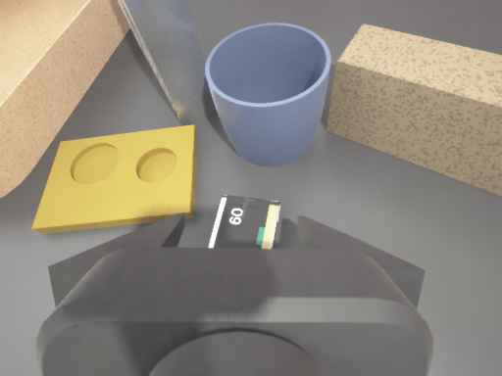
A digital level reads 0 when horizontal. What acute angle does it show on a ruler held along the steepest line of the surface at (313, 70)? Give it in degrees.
88
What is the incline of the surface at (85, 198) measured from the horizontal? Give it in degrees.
0
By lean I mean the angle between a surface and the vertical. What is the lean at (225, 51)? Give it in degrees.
0
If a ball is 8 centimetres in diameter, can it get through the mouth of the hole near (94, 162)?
No.
